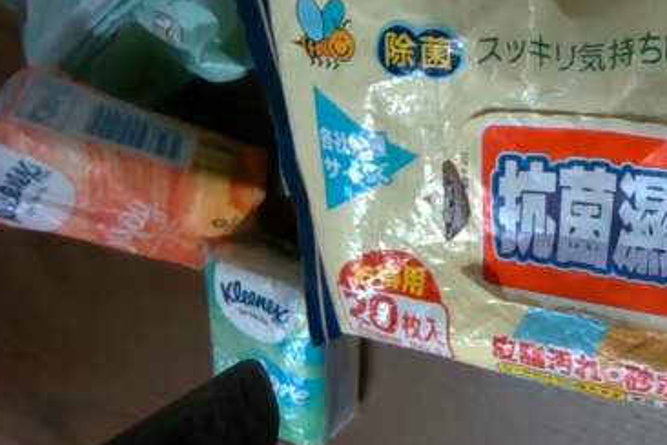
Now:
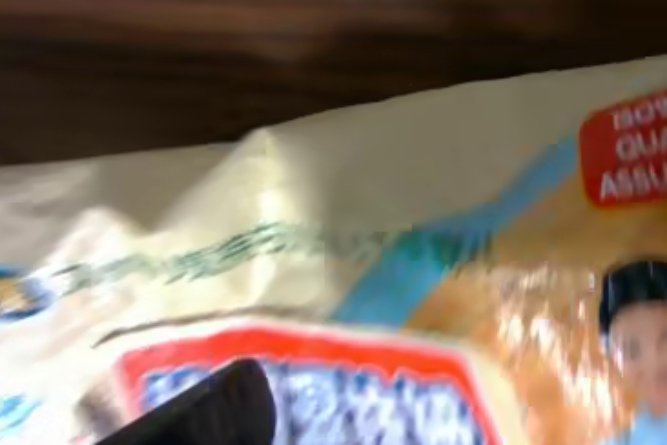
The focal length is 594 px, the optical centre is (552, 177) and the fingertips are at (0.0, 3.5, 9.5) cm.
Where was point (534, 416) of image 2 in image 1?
out of view
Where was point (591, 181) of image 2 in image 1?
out of view
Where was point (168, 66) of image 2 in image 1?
out of view
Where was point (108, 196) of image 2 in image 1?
out of view
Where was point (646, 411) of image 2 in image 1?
out of view
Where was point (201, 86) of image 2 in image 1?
out of view
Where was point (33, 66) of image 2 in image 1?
out of view
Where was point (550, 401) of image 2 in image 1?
out of view
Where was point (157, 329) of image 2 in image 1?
[529, 111]
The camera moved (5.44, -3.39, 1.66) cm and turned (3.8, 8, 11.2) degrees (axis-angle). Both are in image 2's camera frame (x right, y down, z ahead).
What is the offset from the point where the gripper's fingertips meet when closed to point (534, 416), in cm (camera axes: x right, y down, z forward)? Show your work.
In image 1: out of view, so can't triangulate
Depth ~ 10.3 cm
Right of the camera = (x - centre x) * depth / focal length = (534 - 552) * 10.3 / 594 = -0.3 cm
Down from the camera = (y - centre y) * depth / focal length = (416 - 177) * 10.3 / 594 = 4.1 cm
Offset = (right, down, depth) - fingertips = (-0.3, 4.1, 10.3) - (0.0, 3.5, 9.5) = (-0.3, 0.6, 0.8) cm
Is that point where the fingertips would close? yes
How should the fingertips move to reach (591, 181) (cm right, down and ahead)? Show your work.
In image 1: out of view, so can't triangulate
Depth ~ 9.1 cm
Right of the camera = (x - centre x) * depth / focal length = (591 - 552) * 9.1 / 594 = 0.6 cm
Down from the camera = (y - centre y) * depth / focal length = (181 - 177) * 9.1 / 594 = 0.1 cm
Offset = (right, down, depth) - fingertips = (0.6, 0.1, 9.1) - (0.0, 3.5, 9.5) = (0.6, -3.4, -0.4) cm
Is that point where the fingertips would close? no
